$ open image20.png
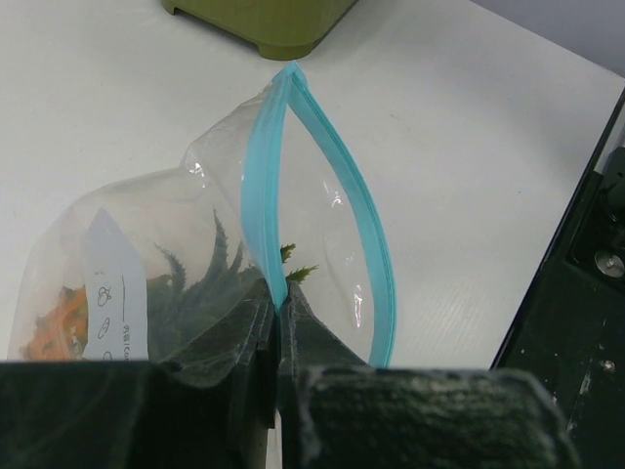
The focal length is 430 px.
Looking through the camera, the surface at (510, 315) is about 39.1 centimetres away.
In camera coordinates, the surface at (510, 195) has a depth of 46.5 centimetres.
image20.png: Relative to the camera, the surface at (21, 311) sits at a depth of 32.4 centimetres.
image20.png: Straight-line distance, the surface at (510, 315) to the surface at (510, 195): 14.1 centimetres.
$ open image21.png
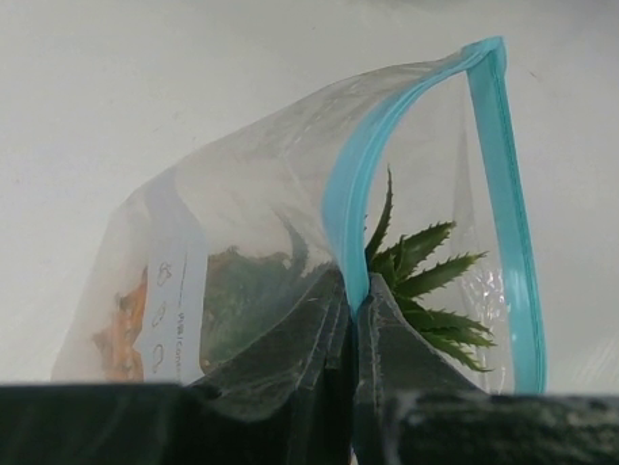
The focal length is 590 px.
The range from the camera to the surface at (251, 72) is 47.1 centimetres.
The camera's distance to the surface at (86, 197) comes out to 40.9 centimetres.
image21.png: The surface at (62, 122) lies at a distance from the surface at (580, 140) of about 39.2 centimetres.
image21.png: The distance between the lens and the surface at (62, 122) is 44.0 centimetres.
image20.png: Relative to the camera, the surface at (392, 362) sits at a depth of 35.2 centimetres.
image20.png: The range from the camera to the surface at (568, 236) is 44.3 centimetres.
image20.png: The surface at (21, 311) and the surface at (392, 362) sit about 30.2 centimetres from each other.
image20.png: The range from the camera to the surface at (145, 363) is 3.4 centimetres.
